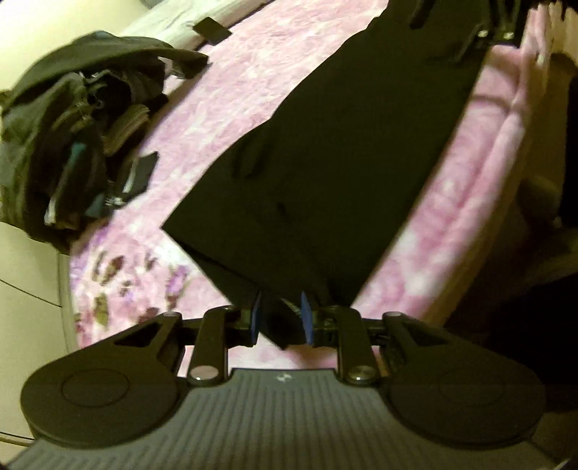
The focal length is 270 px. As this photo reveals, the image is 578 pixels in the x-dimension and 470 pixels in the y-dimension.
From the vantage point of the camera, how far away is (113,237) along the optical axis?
0.382m

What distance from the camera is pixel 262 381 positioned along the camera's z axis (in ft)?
0.202

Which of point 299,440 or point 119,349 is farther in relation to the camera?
point 119,349

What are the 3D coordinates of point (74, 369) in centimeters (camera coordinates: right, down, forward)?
(-5.8, 3.6, 5.0)

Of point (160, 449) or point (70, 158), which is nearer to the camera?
point (160, 449)

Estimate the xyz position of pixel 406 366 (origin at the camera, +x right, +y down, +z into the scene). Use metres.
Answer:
(0.031, 0.034, 0.062)

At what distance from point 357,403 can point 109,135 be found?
63.5 centimetres

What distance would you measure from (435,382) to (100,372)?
8.6 cm

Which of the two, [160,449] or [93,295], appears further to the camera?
[93,295]

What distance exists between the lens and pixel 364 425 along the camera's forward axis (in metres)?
0.045

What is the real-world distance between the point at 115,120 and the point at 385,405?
667mm

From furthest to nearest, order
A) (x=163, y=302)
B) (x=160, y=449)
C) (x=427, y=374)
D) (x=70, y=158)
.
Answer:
(x=70, y=158) → (x=163, y=302) → (x=427, y=374) → (x=160, y=449)

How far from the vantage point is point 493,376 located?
0.050m

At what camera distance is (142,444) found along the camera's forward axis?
35 mm

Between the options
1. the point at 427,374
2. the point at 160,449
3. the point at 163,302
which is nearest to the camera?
the point at 160,449

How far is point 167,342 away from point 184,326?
0.018 meters

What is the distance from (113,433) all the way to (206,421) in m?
0.021

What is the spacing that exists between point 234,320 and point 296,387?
0.172 ft

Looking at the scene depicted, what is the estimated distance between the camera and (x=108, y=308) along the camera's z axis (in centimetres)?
31.2

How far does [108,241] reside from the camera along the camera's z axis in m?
0.388

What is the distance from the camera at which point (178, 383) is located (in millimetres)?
58

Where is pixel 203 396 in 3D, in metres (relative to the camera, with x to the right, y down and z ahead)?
(-0.020, 0.037, 0.054)

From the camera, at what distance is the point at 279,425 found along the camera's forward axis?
46 mm
